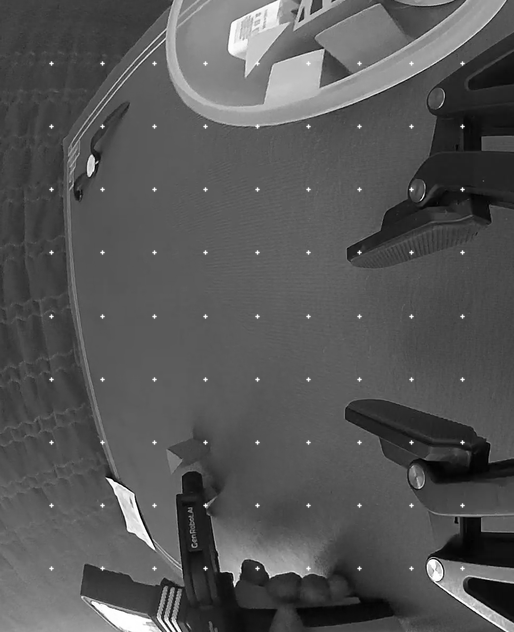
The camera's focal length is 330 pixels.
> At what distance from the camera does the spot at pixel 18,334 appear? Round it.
17 inches
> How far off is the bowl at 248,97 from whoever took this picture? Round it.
6 inches
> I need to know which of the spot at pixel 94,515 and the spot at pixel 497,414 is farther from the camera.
the spot at pixel 94,515
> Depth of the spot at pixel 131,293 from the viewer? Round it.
12 inches
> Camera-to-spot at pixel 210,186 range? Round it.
8 inches
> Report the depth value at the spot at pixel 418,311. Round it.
5 inches
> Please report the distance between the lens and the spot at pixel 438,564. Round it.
2 inches
